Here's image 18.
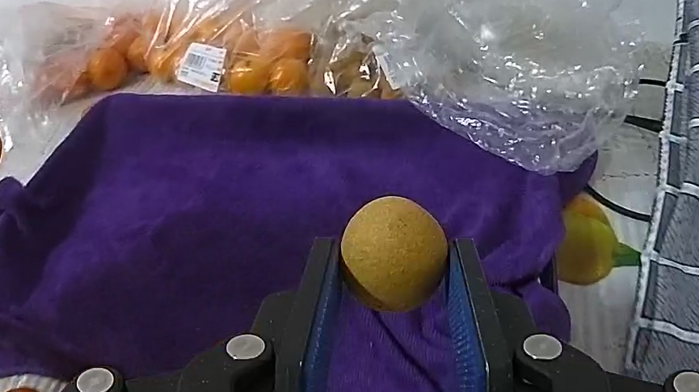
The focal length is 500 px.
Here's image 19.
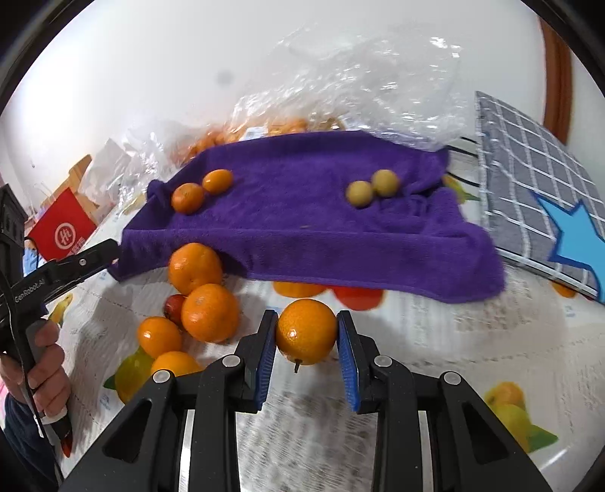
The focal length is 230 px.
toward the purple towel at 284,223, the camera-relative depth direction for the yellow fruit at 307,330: farther
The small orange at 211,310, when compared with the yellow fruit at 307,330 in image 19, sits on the left.
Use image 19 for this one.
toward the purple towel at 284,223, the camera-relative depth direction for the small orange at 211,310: farther
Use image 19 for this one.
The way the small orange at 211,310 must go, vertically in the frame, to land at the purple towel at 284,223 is up.
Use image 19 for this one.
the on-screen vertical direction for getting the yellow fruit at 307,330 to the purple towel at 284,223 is up
